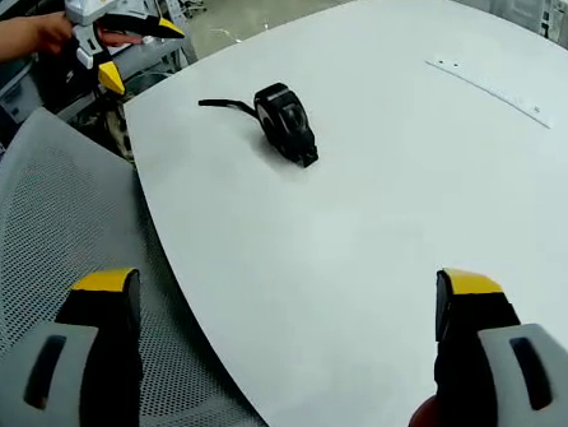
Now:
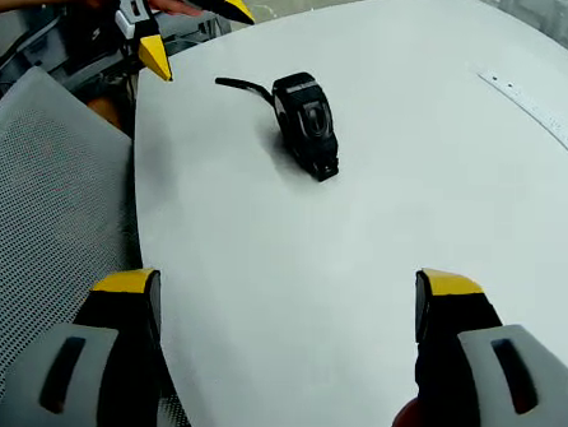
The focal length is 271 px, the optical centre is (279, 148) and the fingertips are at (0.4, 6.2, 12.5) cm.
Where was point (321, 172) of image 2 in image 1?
[304, 159]
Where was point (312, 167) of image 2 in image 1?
[297, 157]
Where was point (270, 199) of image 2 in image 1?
[266, 189]
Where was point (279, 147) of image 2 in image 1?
[265, 147]
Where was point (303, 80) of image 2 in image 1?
[279, 89]
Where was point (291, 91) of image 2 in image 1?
[271, 98]
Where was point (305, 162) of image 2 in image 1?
[290, 154]
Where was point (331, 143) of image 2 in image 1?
[309, 135]
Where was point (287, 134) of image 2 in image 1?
[271, 135]
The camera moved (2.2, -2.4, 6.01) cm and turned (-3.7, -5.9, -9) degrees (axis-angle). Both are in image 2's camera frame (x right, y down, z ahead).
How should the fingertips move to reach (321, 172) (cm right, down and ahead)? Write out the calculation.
Same point in image 1: (304, 159)
Lens distortion: small
Without the rotation = (304, 159) rotated by (3.7, 5.9, 9) degrees = (332, 148)
Parallax in y = 148 − 172 = -24 px
Pixels from centre = 148 − 148 = 0 px
Depth = (focal length × move down − pixels from centre × move ahead) ÷ parallax = (271 × (-2.4) − 0 × 6.01) ÷ (-24) = (-650.4 − 0) ÷ (-24) = -650.4 ÷ (-24) = 27.1 cm
Right of the camera = (x − centre x) × depth ÷ focal length = (321 − 279) × 27.1 ÷ 271 = 4.2 cm
Down from the camera = (y − centre y) × depth ÷ focal length = (172 − 148) × 27.1 ÷ 271 = 2.4 cm
Offset = (right, down, depth) − fingertips = (4.2, 2.4, 27.1) − (0.4, 6.2, 12.5) = (3.8, -3.8, 14.6) cm
Would the fingertips close on that exact spot? no
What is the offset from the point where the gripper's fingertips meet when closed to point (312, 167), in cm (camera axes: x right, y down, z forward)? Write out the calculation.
Same point in image 1: (297, 157)
Lens distortion: small
Without the rotation = (297, 157) rotated by (3.7, 5.9, 9) degrees = (325, 144)
Parallax in y = 144 − 167 = -23 px
Pixels from centre = 144 − 148 = -4 px
Depth = (focal length × move down − pixels from centre × move ahead) ÷ parallax = (271 × (-2.4) − (-4) × 6.01) ÷ (-23) = (-650.4 − (-24.04)) ÷ (-23) = -626.36 ÷ (-23) = 27.2 cm
Right of the camera = (x − centre x) × depth ÷ focal length = (312 − 279) × 27.2 ÷ 271 = 3.3 cm
Down from the camera = (y − centre y) × depth ÷ focal length = (167 − 148) × 27.2 ÷ 271 = 1.9 cm
Offset = (right, down, depth) − fingertips = (3.3, 1.9, 27.2) − (0.4, 6.2, 12.5) = (2.9, -4.3, 14.7) cm
Would the fingertips close on that exact spot? no
